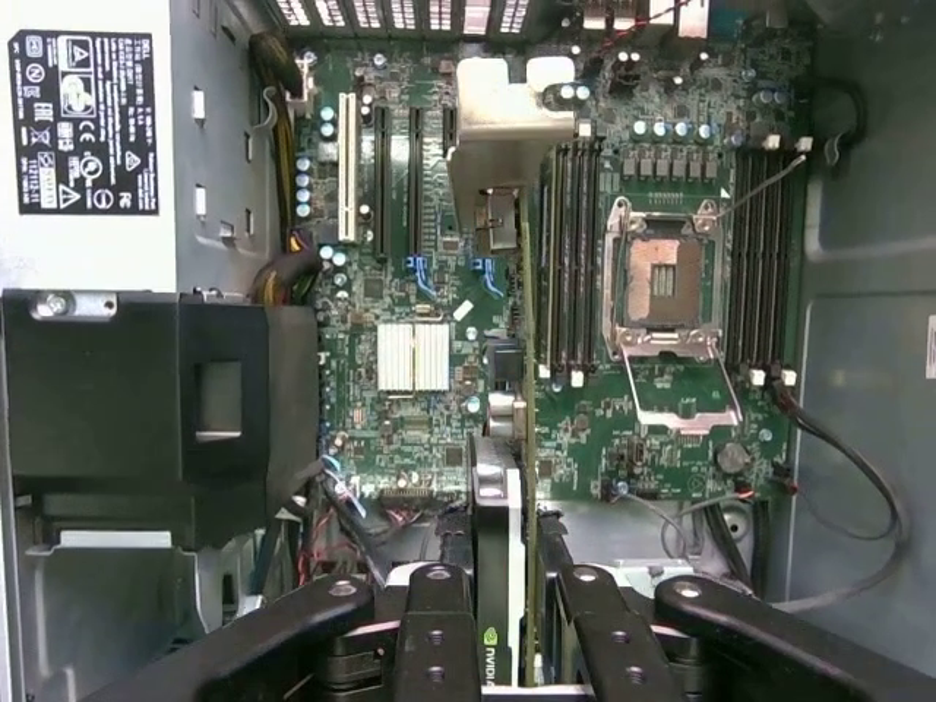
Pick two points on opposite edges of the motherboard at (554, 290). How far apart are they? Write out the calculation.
Actual size ≈ 28.8 cm
Edge pixels: (553, 41), (555, 499)
Apparent size = √((555 − 553)² + (499 − 41)²) = 458 px
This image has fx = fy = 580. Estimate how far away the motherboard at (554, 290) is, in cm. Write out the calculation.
Depth = focal length × actual size / apparent size = 580 × 28.8 / 458 = 36.5 cm
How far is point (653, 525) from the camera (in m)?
0.387
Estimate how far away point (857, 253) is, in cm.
32.4
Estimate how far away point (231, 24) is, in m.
0.265
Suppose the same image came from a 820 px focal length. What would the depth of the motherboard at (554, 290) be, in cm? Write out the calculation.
Depth = focal length × actual size / apparent size = 820 × 28.8 / 458 = 51.6 cm
